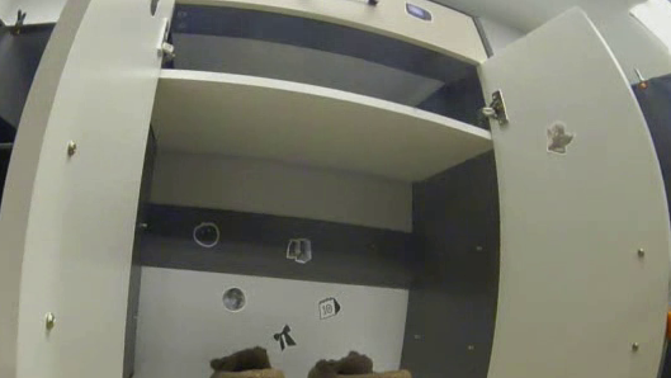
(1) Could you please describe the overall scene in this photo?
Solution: The photo looks into an open cabinet with pale doors swung out on both sides and a light shelf across the upper part. The interior has dark side panels, and several small sticker-like pictures are scattered around the view. Two brown, rough-edged shapes poke in at the bottom edge.
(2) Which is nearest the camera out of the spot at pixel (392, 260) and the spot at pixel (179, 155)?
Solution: the spot at pixel (179, 155)
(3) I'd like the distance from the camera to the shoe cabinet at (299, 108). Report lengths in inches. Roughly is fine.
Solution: 21 inches
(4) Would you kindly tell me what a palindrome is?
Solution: A palindrome is a word or phrase that reads the same forwards and backwards, such as "level".
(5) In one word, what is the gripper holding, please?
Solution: Nothing
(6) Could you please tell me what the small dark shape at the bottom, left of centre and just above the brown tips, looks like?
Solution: A black ribbon bow
